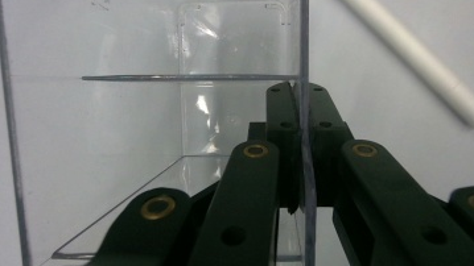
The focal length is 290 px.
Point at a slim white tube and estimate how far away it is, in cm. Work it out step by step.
Location: (464, 102)
Edge pixels: (395, 49), (409, 34)
Apparent span = √((409 − 395)² + (49 − 34)²) = 21 px
Physical span ≈ 1.1 cm
Distance from the camera = focal length × physical span / apparent span = 290 × 1.1 / 21 = 15.2 cm
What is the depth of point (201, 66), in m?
0.182
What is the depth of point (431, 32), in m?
0.164
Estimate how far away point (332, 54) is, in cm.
17.1
